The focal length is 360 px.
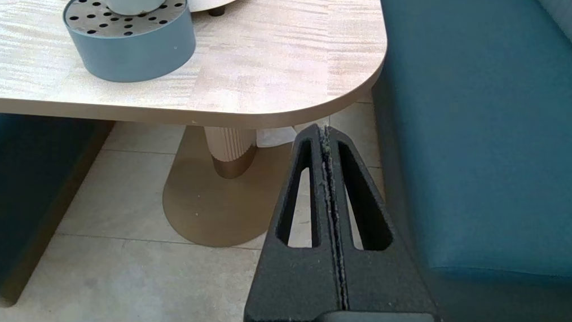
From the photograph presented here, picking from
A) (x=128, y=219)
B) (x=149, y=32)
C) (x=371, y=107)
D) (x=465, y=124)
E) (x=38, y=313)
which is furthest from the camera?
(x=371, y=107)

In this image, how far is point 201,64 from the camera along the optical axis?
384 mm

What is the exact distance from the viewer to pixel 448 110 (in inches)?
31.24

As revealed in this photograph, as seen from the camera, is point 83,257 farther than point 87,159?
No

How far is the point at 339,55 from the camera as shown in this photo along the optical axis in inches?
15.62

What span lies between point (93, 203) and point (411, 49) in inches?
40.97

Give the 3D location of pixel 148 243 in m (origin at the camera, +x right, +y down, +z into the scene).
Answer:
(-0.400, 0.238, 1.059)

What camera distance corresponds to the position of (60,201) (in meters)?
1.060

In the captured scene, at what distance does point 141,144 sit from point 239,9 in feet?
3.154

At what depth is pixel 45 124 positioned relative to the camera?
3.119 ft

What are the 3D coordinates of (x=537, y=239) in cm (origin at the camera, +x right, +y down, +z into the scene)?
(42.0, 13.1, 60.4)

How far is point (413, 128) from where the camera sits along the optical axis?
0.775 meters

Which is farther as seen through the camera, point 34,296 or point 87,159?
point 87,159

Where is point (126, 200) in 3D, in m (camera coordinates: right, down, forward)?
(-0.504, 0.124, 1.149)

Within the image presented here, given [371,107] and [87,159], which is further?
[371,107]

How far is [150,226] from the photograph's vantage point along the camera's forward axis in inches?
43.03

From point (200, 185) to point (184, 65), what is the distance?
84.1 cm

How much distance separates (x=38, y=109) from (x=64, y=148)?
80.3 centimetres

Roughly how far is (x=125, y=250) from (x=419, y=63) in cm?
94.9

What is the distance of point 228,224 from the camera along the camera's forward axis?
1101mm

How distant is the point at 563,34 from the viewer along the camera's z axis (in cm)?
102.4

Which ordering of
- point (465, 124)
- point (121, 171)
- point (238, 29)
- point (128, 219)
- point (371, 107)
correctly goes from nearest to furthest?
point (238, 29)
point (465, 124)
point (128, 219)
point (121, 171)
point (371, 107)

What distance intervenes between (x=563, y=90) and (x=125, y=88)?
95.0 centimetres
